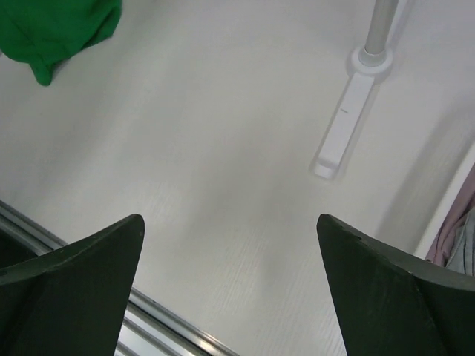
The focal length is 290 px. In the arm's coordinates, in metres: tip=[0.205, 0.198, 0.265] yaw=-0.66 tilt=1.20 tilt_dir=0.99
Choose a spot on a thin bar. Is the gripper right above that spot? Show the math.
Thin bar: at (376, 27)
Going straight down, the gripper lands at: (268, 255)
Error right in the picture ≈ 0.145 m
Error up in the picture ≈ 0.257 m
Picture right, in the arm's axes = (cos(yaw), sin(yaw)) = (cos(-0.66), sin(-0.66)) = (0.790, -0.613)
Picture up, in the arm's axes = (-sin(yaw), cos(yaw)) = (0.613, 0.790)
Move = error right × picture right + error up × picture up = 0.145 × (0.790, -0.613) + 0.257 × (0.613, 0.790) = (0.272, 0.114) m
New position = tip + move = (0.205, 0.198) + (0.272, 0.114) = (0.477, 0.312) m
Distance to move = √(0.272² + 0.114²) = 0.295 m
Lined up (within 0.02 m)? 0.295 ≥ 0.02, so no
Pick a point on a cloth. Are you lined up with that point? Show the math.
Cloth: at (441, 248)
Going straight down, the gripper lands at: (268, 255)
Error right in the picture ≈ 0.171 m
Error up in the picture ≈ -0.002 m
Picture right, in the arm's axes = (cos(yaw), sin(yaw)) = (cos(-0.66), sin(-0.66)) = (0.790, -0.613)
Picture up, in the arm's axes = (-sin(yaw), cos(yaw)) = (0.613, 0.790)
Move = error right × picture right + error up × picture up = 0.171 × (0.790, -0.613) + (-0.002) × (0.613, 0.790) = (0.134, -0.106) m
New position = tip + move = (0.205, 0.198) + (0.134, -0.106) = (0.339, 0.092) m
Distance to move = √(0.134² + (-0.106)²) = 0.171 m
Lined up (within 0.02 m)? 0.171 ≥ 0.02, so no
